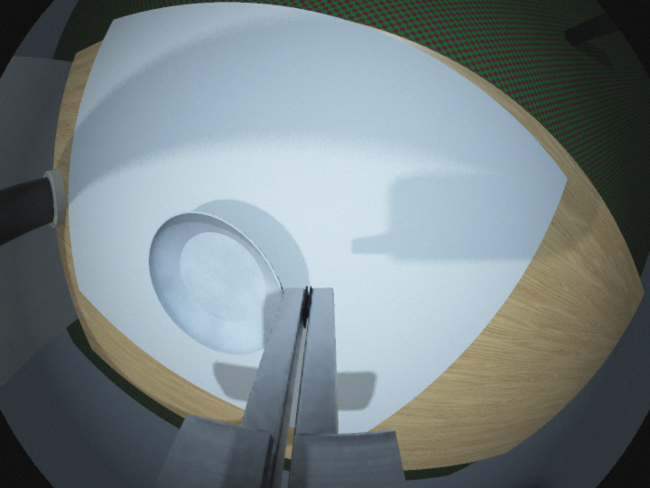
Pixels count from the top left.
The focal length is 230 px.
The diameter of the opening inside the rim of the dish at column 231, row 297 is 4.6 inches.
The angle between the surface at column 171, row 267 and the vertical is 51°.
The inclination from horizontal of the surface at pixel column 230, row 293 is 0°.
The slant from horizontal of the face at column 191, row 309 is 40°.
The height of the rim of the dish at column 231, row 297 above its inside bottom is 0.8 inches.
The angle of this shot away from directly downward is 20°.
